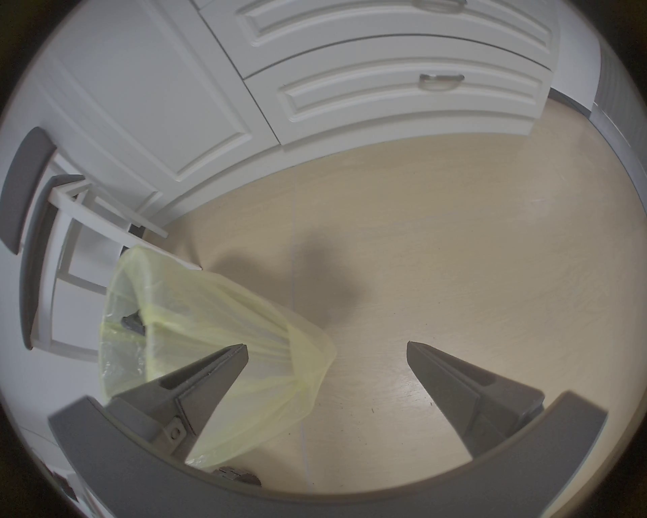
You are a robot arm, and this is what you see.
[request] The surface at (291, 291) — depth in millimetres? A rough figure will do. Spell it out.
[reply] three hundred thirty-two millimetres
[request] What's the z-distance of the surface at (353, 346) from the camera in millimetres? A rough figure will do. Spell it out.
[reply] two hundred sixty-four millimetres
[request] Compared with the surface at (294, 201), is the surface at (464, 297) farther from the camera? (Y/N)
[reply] N
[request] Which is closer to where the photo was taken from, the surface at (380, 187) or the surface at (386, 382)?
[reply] the surface at (386, 382)
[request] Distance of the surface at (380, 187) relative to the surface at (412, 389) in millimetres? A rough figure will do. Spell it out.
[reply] three hundred eighty-two millimetres
